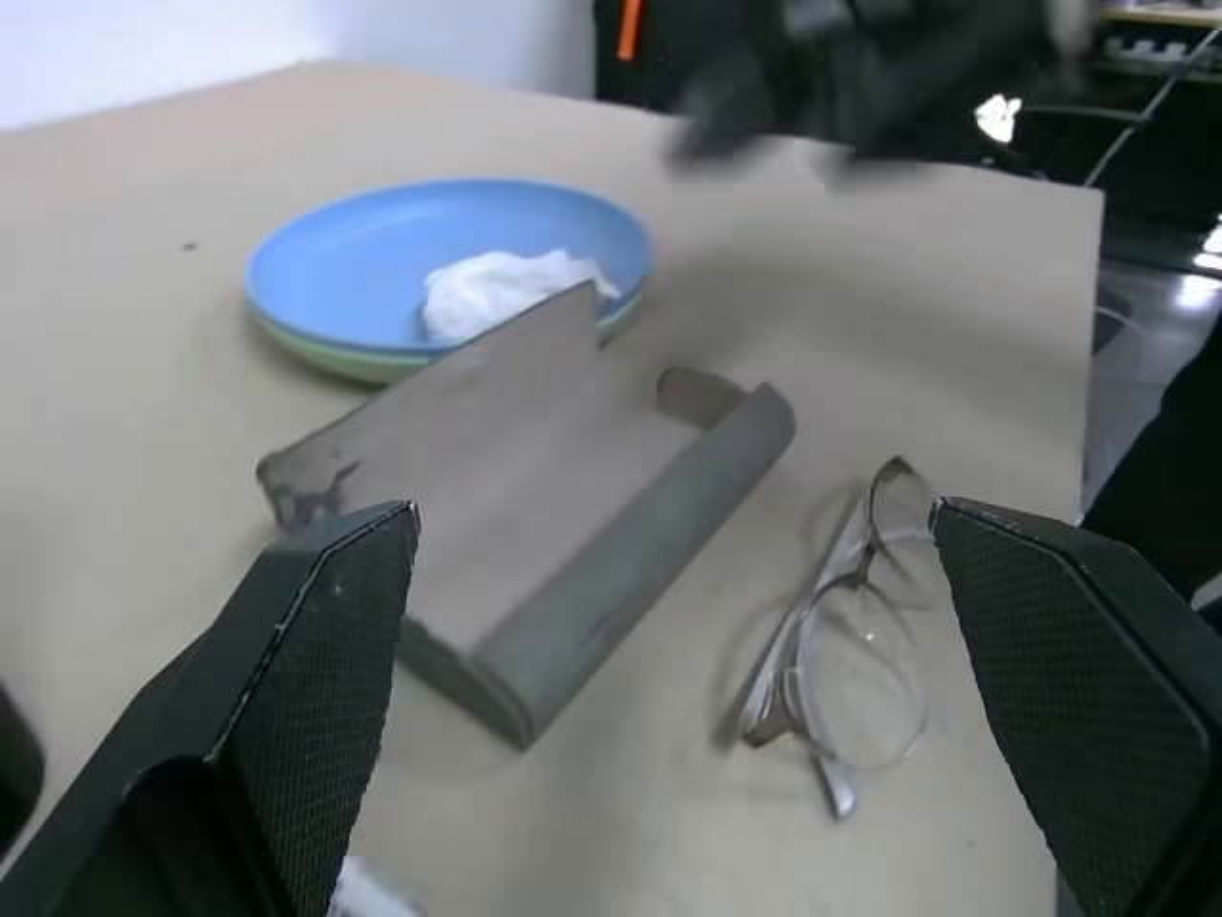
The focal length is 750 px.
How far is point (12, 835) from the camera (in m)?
0.17
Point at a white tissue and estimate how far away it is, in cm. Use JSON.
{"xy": [482, 291], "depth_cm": 31.1}
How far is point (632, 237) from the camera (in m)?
0.38
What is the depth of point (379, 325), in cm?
34.7
